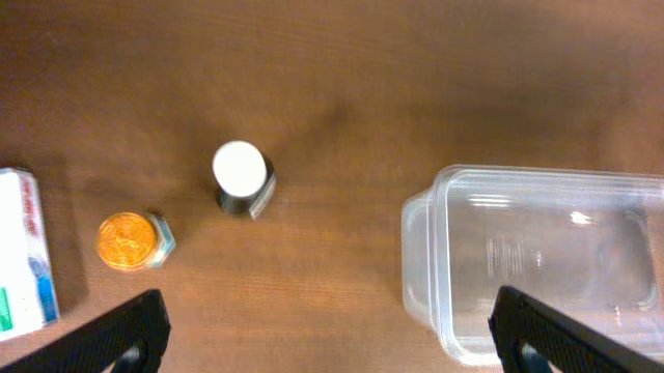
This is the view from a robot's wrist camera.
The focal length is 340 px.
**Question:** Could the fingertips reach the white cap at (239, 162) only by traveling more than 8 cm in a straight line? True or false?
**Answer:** True

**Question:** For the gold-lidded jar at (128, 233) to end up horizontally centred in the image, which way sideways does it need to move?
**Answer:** Right

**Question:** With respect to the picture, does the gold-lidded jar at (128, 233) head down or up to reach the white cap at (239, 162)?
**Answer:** Up

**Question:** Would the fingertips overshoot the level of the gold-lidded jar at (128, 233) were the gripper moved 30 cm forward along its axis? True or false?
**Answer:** True

